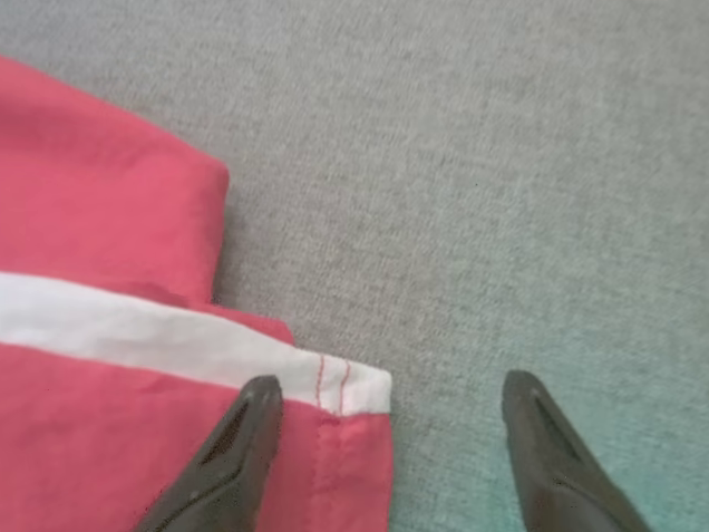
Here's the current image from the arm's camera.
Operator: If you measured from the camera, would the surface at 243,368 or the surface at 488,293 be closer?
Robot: The surface at 243,368.
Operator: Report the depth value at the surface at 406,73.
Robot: 17.7 cm.
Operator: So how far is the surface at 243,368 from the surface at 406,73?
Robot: 10.9 cm.
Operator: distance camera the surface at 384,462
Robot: 11.4 cm.
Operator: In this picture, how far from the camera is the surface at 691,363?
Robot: 12.1 cm.
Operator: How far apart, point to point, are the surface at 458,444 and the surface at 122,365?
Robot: 7.3 cm.
